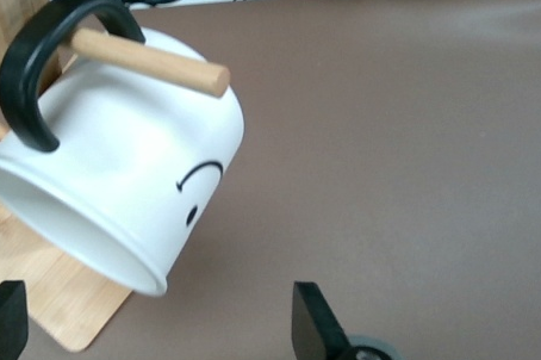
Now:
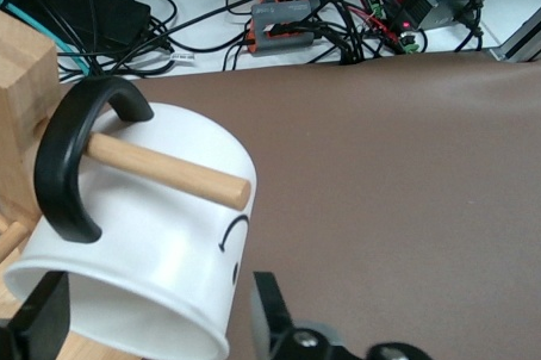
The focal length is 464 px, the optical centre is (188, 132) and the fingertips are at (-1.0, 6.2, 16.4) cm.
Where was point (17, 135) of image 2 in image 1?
[4, 28]
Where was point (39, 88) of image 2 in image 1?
out of view
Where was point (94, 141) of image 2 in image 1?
[79, 34]
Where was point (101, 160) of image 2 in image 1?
[85, 54]
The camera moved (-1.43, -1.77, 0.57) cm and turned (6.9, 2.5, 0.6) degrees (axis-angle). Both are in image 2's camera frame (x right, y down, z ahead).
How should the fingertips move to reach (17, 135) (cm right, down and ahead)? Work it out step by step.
Same point in image 1: (4, 28)
Lens distortion: small
With the camera's turn undone = (4, 28) rotated by (-6.9, -2.5, -0.6) degrees = (-17, 86)
Disparity in y = 86 − 135 = -49 px
Pixels from centre = 86 − 132 = -46 px
Depth = (focal length × move down − pixels from centre × move ahead) ÷ disparity = (464 × (-1.77) − (-46) × 0.57) ÷ (-49) = (-821.28 − (-26.22)) ÷ (-49) = -795.06 ÷ (-49) = 16.2 cm
Right of the camera = (x − centre x) × depth ÷ focal length = (17 − 188) × 16.2 ÷ 464 = -6.0 cm
Down from the camera = (y − centre y) × depth ÷ focal length = (135 − 132) × 16.2 ÷ 464 = 0.1 cm
From the fingertips = (right, down, depth) − fingertips = (-6.0, 0.1, 16.2) − (-1.0, 6.2, 16.4) = (-5.0, -6.1, -0.2) cm
Between the fingers? no
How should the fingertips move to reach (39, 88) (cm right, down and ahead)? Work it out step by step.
Same point in image 1: out of view, so can't triangulate
Depth ≈ 15.4 cm
Right of the camera = (x − centre x) × depth ÷ focal length = (39 − 188) × 15.4 ÷ 464 = -4.9 cm
Down from the camera = (y − centre y) × depth ÷ focal length = (88 − 132) × 15.4 ÷ 464 = -1.5 cm
From the fingertips = (right, down, depth) − fingertips = (-4.9, -1.5, 15.4) − (-1.0, 6.2, 16.4) = (-3.9, -7.7, -1.0) cm
Between the fingers? no
